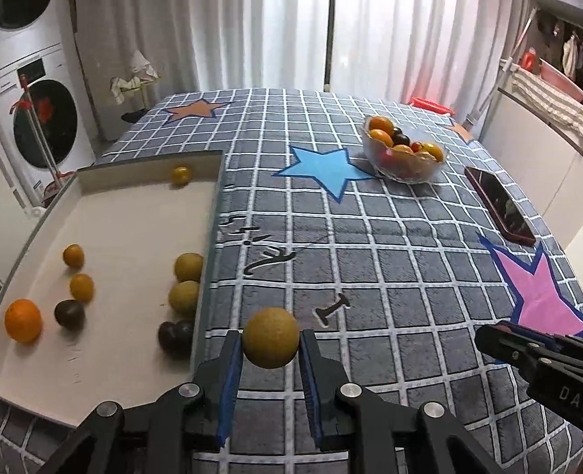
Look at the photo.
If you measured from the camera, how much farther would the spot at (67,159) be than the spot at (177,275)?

roughly 0.913 meters

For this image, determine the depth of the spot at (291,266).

roughly 0.226 meters

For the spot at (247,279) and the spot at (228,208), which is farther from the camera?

the spot at (228,208)

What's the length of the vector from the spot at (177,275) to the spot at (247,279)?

roughly 0.055 meters

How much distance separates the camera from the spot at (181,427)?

roughly 0.055 meters

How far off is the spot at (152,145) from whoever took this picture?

roughly 0.387 meters

